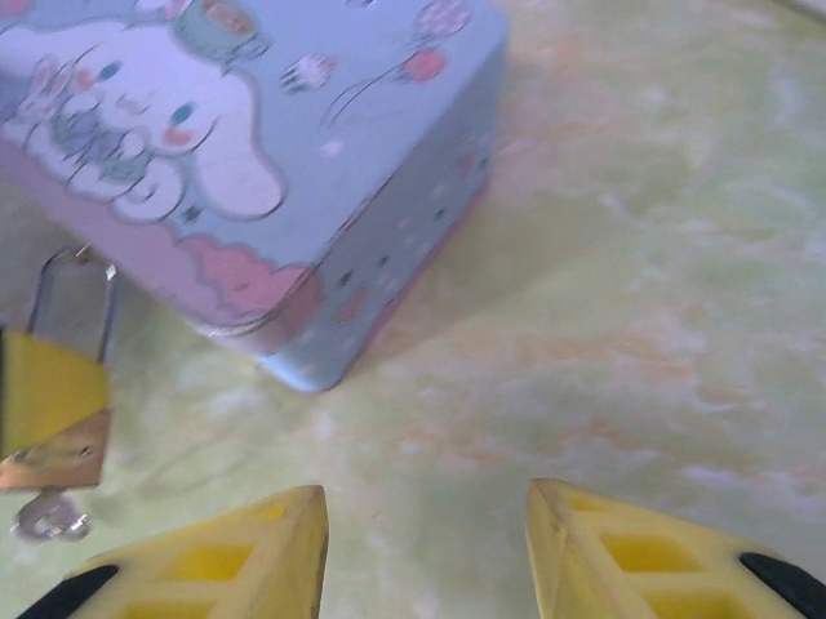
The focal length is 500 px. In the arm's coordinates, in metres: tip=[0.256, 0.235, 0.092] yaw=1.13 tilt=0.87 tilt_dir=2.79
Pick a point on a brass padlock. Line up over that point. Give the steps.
Brass padlock: at (56, 415)
Spot straight below the gripper: (452, 520)
Gap right in the image ~ -0.111 m
Gap up in the image ~ 0.029 m
Image right, in the arm's axes = (cos(yaw), sin(yaw)) = (cos(1.13), sin(1.13)) = (0.427, 0.904)
Image up, in the arm's axes = (-sin(yaw), cos(yaw)) = (-0.904, 0.427)
Move = gap right * image right + gap up * image up = -0.111 * (0.427, 0.904) + 0.029 * (-0.904, 0.427) = (-0.074, -0.088) m
Target = tip + move = (0.256, 0.235) + (-0.074, -0.088) = (0.182, 0.147) m
Distance to move = sqrt((-0.074)**2 + (-0.088)**2) = 0.115 m
Lined up before the move (within 0.02 m)? 0.115 >= 0.02, so no
